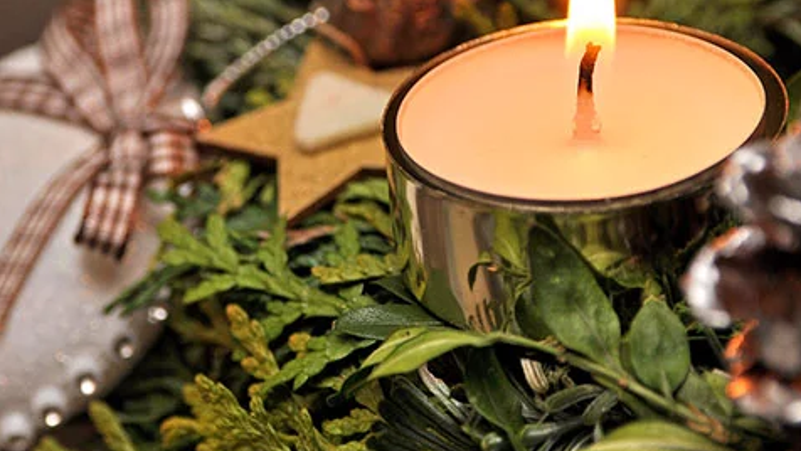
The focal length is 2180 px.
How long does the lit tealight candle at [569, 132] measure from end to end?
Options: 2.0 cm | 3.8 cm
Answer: 3.8 cm
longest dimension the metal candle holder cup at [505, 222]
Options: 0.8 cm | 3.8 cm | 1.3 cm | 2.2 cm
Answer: 3.8 cm
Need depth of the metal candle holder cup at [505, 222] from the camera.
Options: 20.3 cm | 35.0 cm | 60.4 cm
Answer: 20.3 cm
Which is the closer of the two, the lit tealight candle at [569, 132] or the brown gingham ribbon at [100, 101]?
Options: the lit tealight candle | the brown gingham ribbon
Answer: the lit tealight candle
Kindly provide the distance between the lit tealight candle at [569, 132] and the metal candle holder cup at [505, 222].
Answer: 1.5 cm
